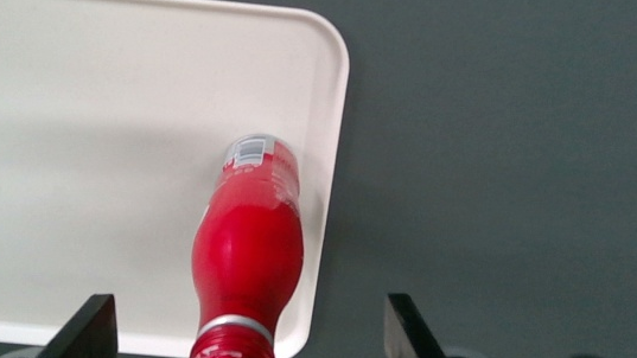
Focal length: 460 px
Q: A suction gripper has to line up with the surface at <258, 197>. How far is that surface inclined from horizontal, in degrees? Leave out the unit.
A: 88
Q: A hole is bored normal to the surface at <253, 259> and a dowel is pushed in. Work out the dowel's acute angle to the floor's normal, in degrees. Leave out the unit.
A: 62
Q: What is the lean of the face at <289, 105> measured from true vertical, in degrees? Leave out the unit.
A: 90
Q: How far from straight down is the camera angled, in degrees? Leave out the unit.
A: 22
